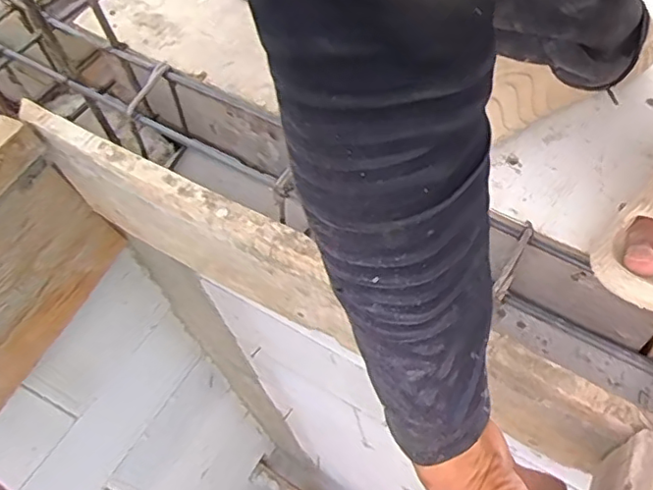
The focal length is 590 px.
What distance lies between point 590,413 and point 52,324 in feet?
2.12

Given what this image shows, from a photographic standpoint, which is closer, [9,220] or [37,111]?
[37,111]

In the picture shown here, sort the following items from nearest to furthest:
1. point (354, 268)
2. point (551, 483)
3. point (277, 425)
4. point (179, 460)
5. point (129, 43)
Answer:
point (354, 268) < point (551, 483) < point (129, 43) < point (179, 460) < point (277, 425)

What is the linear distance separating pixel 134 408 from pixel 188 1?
0.74 meters

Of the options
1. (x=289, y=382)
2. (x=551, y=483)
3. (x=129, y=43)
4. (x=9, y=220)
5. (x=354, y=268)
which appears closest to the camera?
(x=354, y=268)

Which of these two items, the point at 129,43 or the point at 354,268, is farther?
the point at 129,43

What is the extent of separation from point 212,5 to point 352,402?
584mm

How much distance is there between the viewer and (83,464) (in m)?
1.04

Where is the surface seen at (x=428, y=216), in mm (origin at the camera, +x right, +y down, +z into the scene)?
(44, -12, 246)

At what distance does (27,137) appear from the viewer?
2.001 feet

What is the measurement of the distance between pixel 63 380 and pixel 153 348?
8.30 inches

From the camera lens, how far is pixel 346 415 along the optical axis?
1002 millimetres

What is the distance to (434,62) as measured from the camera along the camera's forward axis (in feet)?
0.70

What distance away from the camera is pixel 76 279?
2.577 ft

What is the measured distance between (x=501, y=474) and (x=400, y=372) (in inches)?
4.13

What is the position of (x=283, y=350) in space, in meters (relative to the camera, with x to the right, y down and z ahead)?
(-0.058, 0.153, 0.883)

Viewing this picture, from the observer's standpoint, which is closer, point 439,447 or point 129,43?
point 439,447

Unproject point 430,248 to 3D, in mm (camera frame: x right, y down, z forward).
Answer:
(46, 2, 255)

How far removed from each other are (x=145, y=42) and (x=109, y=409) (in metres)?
0.66

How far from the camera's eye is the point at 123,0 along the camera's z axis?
2.125ft

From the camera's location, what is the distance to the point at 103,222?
784 mm

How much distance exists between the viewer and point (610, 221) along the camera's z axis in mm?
444

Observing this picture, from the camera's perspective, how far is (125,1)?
64.7 cm
